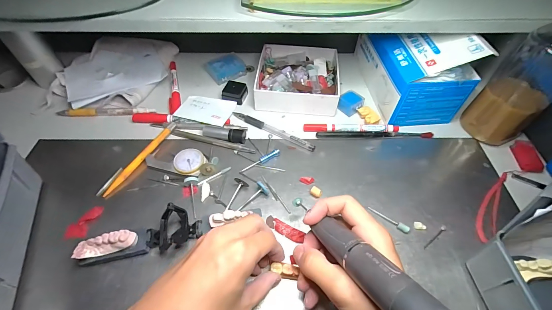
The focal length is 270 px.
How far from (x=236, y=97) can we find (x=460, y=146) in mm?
337

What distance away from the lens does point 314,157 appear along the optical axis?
1.213 ft

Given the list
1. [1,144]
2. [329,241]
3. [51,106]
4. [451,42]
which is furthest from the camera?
[51,106]

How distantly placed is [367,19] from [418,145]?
183 millimetres

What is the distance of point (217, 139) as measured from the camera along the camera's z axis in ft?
1.254

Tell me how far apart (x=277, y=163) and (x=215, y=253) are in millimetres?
180

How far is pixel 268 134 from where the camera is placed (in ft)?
1.297

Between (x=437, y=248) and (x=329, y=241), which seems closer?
(x=329, y=241)

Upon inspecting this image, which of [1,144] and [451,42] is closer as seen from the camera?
[1,144]

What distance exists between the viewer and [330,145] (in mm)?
381

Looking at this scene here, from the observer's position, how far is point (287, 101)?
417 mm

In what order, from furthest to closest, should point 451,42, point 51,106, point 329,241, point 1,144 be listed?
point 51,106
point 451,42
point 1,144
point 329,241

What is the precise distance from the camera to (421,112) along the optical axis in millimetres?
388

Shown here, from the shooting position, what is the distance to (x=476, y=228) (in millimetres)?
312

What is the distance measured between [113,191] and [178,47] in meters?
0.298

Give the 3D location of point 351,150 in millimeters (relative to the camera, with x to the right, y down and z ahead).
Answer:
(104, -7, 376)

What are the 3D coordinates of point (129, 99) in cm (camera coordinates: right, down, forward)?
(-22.1, -8.4, 41.5)

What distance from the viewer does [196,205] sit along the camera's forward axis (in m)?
0.320

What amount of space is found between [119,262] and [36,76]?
13.90 inches

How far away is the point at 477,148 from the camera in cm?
38.9

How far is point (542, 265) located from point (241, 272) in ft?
0.877

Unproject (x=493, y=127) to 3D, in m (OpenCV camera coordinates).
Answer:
(0.292, -0.037, 0.369)

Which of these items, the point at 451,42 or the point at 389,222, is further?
the point at 451,42
